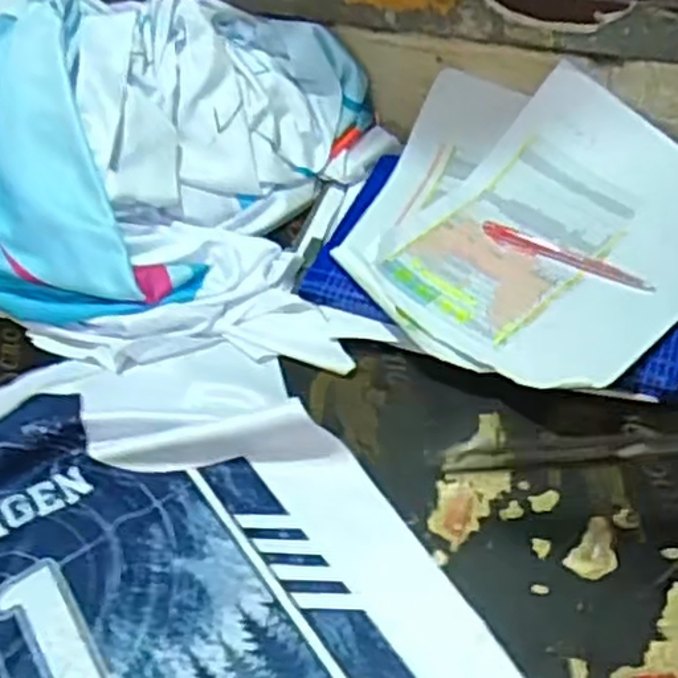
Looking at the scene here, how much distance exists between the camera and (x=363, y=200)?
0.724 m

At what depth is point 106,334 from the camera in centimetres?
66.5

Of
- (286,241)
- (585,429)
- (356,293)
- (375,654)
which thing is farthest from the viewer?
(286,241)

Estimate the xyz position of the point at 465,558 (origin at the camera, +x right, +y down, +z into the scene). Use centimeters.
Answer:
(7.8, 13.6, 53.8)

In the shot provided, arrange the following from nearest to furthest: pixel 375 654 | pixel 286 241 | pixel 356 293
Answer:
1. pixel 375 654
2. pixel 356 293
3. pixel 286 241

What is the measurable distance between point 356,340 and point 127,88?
283mm

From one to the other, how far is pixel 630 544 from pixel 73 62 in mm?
551

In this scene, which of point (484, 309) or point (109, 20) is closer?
point (484, 309)

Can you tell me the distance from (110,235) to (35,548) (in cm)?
24.1

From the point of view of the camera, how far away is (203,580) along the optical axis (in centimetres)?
54.3

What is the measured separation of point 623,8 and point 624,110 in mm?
88

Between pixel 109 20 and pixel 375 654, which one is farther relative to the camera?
pixel 109 20

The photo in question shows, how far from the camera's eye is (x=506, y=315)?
637 millimetres

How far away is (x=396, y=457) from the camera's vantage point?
0.593 metres

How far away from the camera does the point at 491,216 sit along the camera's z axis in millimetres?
710

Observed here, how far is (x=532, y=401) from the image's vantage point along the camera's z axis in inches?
23.87

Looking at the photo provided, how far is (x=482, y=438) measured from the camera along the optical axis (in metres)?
0.600

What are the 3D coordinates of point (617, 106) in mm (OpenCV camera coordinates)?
(228, -190, 707)

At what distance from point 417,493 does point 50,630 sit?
243 mm

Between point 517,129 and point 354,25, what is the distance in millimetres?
164

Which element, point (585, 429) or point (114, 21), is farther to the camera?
point (114, 21)

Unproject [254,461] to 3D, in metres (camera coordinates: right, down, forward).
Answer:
(-0.057, 0.084, 0.593)

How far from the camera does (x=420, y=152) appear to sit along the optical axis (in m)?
0.738
